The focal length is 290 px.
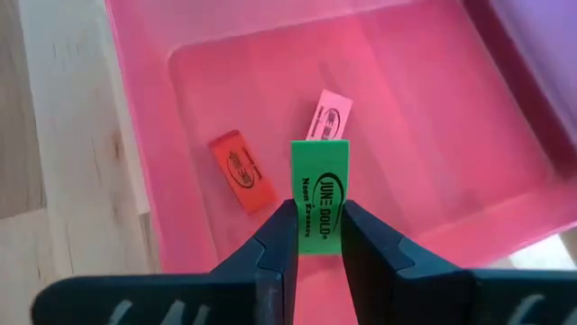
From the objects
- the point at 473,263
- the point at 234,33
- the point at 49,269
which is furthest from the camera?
the point at 234,33

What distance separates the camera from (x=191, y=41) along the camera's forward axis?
0.646ft

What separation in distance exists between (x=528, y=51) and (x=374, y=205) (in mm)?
158

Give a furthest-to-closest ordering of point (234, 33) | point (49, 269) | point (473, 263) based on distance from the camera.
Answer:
point (234, 33) → point (473, 263) → point (49, 269)

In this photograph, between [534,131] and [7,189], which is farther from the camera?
[534,131]

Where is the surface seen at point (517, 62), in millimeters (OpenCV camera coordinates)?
(164, -74, 212)

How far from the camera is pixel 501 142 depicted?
0.207 metres

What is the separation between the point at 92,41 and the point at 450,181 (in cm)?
25.3

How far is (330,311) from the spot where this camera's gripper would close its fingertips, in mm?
85

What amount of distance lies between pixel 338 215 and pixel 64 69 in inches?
7.62

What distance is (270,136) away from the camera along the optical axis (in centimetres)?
18.6

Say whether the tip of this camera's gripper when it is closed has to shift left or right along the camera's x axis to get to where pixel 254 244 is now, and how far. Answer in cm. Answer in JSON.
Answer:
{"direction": "left", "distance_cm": 2.0}

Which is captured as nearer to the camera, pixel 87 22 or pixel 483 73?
pixel 87 22

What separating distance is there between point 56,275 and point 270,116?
145 mm

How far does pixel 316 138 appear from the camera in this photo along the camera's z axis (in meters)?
0.181

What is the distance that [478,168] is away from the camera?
19.9 centimetres

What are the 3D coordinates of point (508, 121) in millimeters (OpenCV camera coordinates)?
(158, -31, 212)

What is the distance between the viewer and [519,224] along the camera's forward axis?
191 mm

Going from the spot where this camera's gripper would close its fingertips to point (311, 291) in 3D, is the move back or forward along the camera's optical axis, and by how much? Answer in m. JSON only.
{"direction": "forward", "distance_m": 0.056}

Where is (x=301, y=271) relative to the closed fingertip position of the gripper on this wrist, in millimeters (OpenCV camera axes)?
(-6, 43, 58)

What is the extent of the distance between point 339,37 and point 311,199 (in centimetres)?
15.8

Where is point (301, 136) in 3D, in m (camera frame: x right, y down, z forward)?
(0.005, -0.017, 0.189)

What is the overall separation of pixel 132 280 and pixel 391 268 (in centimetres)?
4.8

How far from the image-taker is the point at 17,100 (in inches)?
6.75

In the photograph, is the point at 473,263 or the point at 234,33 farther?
the point at 234,33

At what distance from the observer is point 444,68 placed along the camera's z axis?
0.218m

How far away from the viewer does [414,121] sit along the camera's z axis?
0.666 ft
